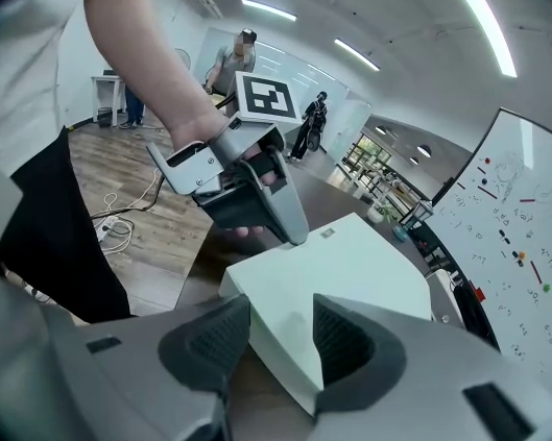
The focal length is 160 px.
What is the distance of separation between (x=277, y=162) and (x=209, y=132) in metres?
0.080

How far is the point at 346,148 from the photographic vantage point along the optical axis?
4627mm

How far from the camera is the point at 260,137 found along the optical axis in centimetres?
12.8

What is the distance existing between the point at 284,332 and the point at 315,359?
4.6cm

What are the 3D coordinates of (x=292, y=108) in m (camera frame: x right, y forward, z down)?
(0.016, 0.136, -0.111)

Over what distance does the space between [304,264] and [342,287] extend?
0.049 metres

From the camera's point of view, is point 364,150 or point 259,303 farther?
point 364,150

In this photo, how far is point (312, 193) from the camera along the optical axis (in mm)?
453

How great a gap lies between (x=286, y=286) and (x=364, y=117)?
579.5 centimetres

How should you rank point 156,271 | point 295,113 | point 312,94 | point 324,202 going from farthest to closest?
point 312,94 > point 156,271 > point 324,202 > point 295,113

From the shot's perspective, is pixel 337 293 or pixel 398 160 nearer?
pixel 337 293

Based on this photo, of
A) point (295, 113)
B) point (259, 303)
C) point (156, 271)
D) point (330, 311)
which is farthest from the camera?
point (156, 271)

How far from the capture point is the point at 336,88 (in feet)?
11.833

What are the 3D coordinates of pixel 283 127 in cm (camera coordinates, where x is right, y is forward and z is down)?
(0.7, 14.4, -9.3)

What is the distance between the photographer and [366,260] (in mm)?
206

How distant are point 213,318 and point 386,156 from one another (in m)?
5.602

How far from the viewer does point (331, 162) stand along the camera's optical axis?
16.510ft

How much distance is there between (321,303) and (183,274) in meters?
1.029

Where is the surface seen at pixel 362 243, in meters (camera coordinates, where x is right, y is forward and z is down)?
(0.143, 0.239, 0.038)

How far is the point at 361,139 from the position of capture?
4504 millimetres

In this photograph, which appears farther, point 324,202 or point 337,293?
point 324,202

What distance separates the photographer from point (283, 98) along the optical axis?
132 millimetres

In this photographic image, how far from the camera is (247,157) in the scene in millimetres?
146
